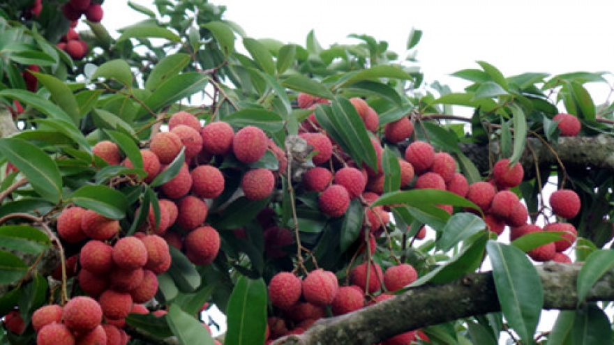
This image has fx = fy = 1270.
Looking through the camera, the point at (587, 193) is about 146 centimetres away.
The depth of the red lychee fruit at pixel (202, 245) is 118 centimetres.
Along the optical axis, the point at (494, 210) is offset behind the point at (100, 203) by 26 centimetres.
The picture puts the green leaf at pixel (148, 33) at a depth of 141 centimetres.
Measured point to point, the red lychee fruit at pixel (202, 245) and the green leaf at pixel (148, 33) are 33 centimetres apart.
The distance of the point at (100, 203) from the point at (494, 210) is about 45 centimetres.
Along the camera's viewing axis, the point at (342, 136) is 127 centimetres out.
From the point at (587, 193) to the point at (342, 136) it is 35 centimetres.
